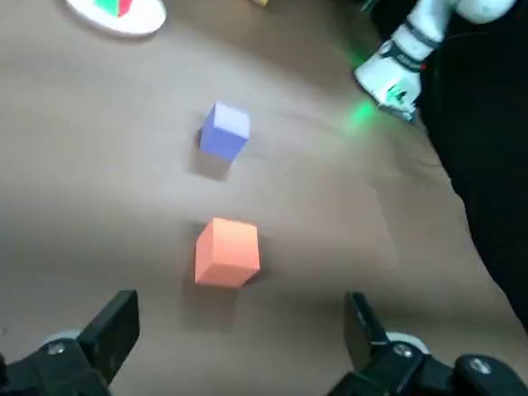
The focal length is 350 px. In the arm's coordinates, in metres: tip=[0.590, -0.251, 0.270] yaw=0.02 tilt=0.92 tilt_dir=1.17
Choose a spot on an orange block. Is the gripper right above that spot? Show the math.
Orange block: pixel (227, 246)
Where the gripper would land: (128, 388)
Error right in the picture ≈ 0.070 m
Error up in the picture ≈ 0.148 m
Picture right, in the arm's axes = (cos(yaw), sin(yaw)) = (cos(0.02), sin(0.02)) = (1.000, 0.020)
Picture up, in the arm's axes = (-sin(yaw), cos(yaw)) = (-0.020, 1.000)
Move = error right × picture right + error up × picture up = 0.070 × (1.000, 0.020) + 0.148 × (-0.020, 1.000) = (0.067, 0.149) m
Target = tip + move = (0.590, -0.251) + (0.067, 0.149) = (0.657, -0.102) m
Length of the move = √(0.067² + 0.149²) = 0.163 m
Lined up (within 0.02 m)? 0.163 ≥ 0.02, so no
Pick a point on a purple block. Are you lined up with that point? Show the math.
Purple block: pixel (225, 136)
Where the gripper would land: (128, 388)
Error right in the picture ≈ 0.058 m
Error up in the picture ≈ 0.343 m
Picture right, in the arm's axes = (cos(yaw), sin(yaw)) = (cos(0.02), sin(0.02)) = (1.000, 0.020)
Picture up, in the arm's axes = (-sin(yaw), cos(yaw)) = (-0.020, 1.000)
Move = error right × picture right + error up × picture up = 0.058 × (1.000, 0.020) + 0.343 × (-0.020, 1.000) = (0.051, 0.344) m
Target = tip + move = (0.590, -0.251) + (0.051, 0.344) = (0.641, 0.093) m
Length of the move = √(0.051² + 0.344²) = 0.348 m
Lined up (within 0.02 m)? 0.348 ≥ 0.02, so no
